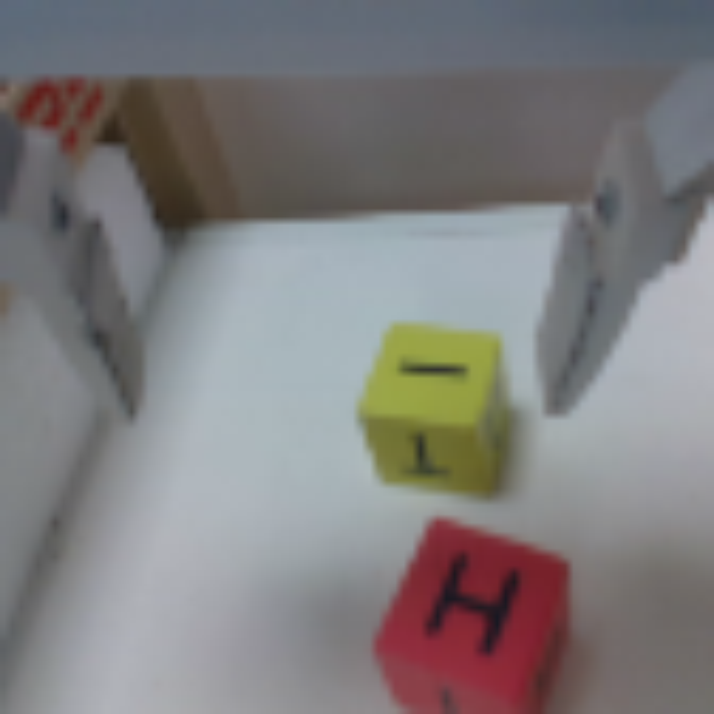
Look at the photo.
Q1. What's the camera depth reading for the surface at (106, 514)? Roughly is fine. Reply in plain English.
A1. Roughly 285 millimetres.

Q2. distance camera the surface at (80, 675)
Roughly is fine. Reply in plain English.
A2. Looks like 250 millimetres.

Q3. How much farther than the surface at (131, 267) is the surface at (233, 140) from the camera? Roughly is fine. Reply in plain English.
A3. Roughly 105 millimetres farther from the camera.

